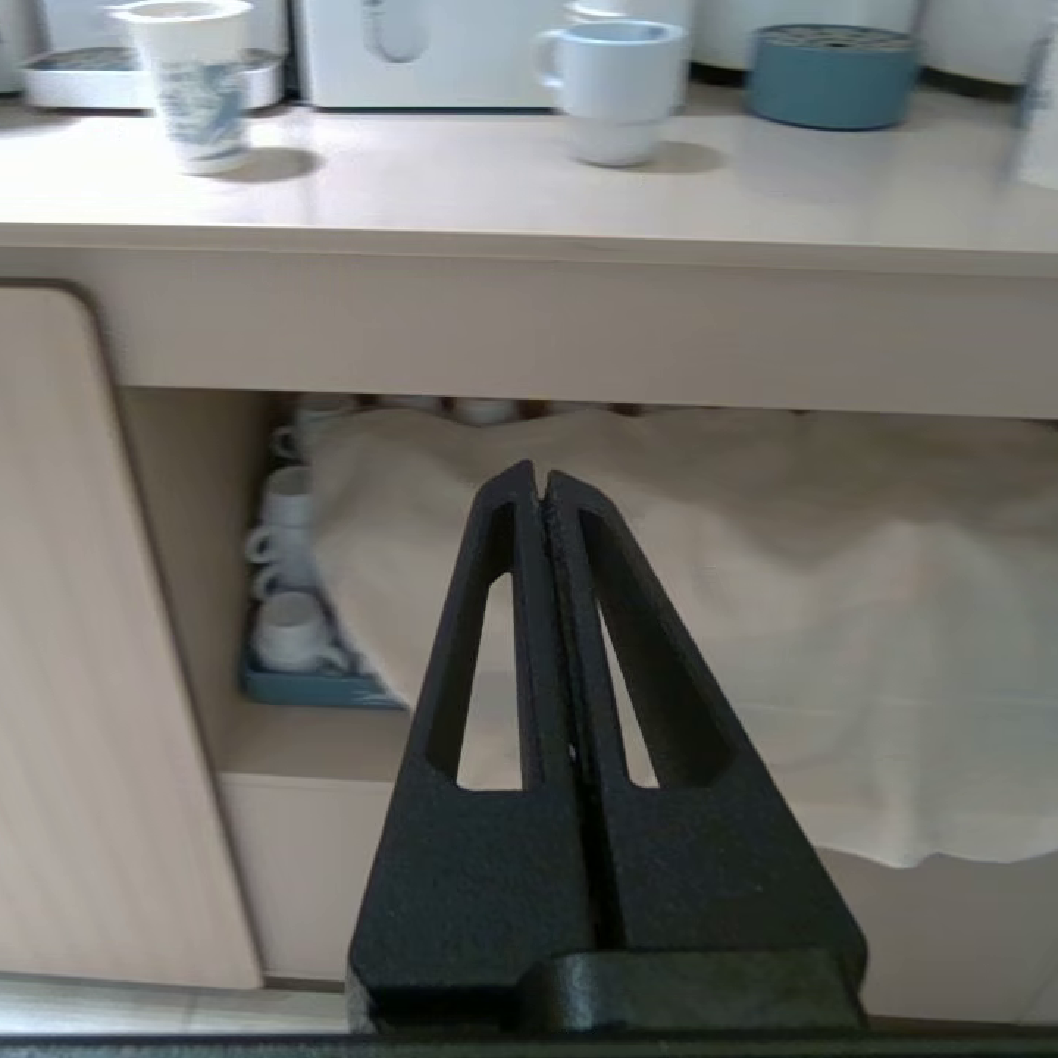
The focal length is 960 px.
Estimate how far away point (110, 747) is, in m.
0.80
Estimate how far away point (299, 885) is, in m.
0.94
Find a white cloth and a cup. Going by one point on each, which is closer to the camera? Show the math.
White cloth: at (891, 556), depth ≈ 77.1 cm
Cup: at (610, 63), depth ≈ 56.9 cm
Depths: 56.9 < 77.1
Closer to the camera: cup
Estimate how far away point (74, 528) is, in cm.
65.7
